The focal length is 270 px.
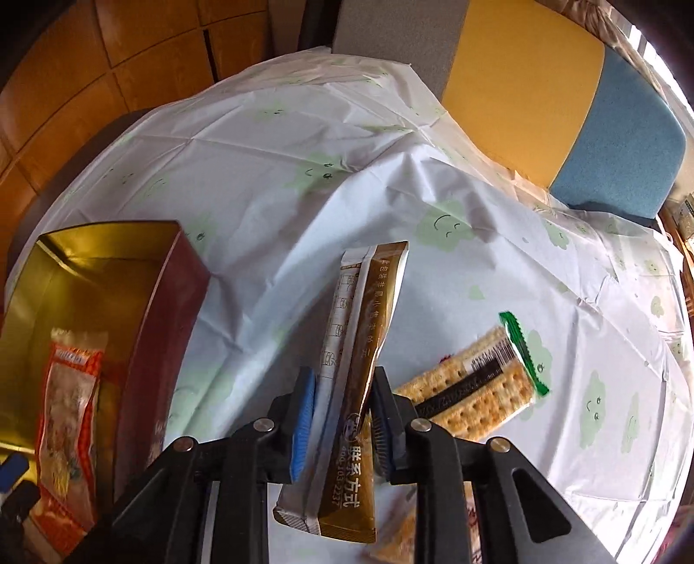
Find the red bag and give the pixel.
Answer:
[70,408]

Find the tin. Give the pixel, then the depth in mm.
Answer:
(174, 313), 134 mm

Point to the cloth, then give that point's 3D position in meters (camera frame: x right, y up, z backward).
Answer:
(304,174), at (-0.033, 0.116, -0.219)

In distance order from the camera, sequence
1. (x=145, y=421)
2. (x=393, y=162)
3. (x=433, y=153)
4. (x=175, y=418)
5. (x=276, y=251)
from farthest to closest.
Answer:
(x=433, y=153), (x=393, y=162), (x=276, y=251), (x=175, y=418), (x=145, y=421)

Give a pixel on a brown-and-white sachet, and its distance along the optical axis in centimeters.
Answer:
(360, 360), 11.1 centimeters

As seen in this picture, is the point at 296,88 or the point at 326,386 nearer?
the point at 326,386

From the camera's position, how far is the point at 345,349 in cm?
11.6

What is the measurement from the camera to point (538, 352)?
15.8 cm

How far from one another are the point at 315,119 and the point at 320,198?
0.534 ft

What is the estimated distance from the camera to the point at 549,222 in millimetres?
215

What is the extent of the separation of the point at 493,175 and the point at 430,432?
619 mm

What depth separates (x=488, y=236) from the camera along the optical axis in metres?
0.185

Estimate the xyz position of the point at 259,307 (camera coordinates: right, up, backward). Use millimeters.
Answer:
(-51, -3, -161)

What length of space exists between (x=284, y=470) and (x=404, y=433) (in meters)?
0.038

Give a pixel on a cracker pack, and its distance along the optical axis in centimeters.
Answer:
(482,391), 11.6 centimeters

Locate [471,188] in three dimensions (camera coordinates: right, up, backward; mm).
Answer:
(125, 110, -217)

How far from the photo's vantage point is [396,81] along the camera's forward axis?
0.410 metres

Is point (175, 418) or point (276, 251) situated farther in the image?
point (276, 251)

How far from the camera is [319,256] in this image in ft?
0.594

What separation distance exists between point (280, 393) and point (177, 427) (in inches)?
2.93

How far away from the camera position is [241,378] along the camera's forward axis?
5.86 inches

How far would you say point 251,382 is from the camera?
0.491ft
